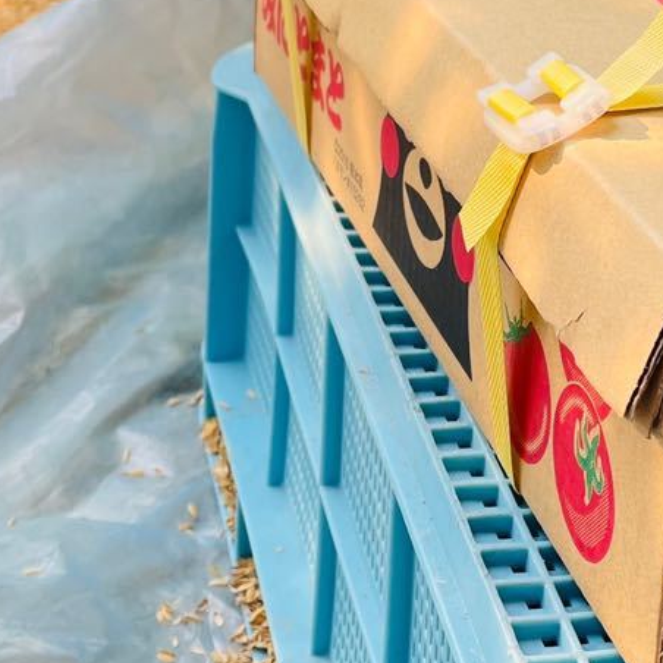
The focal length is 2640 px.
teleop here, will the white plastic clip at 537,115 fit between the pads at 1.8in open?
Yep

how long the white plastic clip at 537,115 in real life
I need it in inches. Number only.
1.3

the depth at the white plastic clip at 537,115? I need it in inches. Number only.
26.5

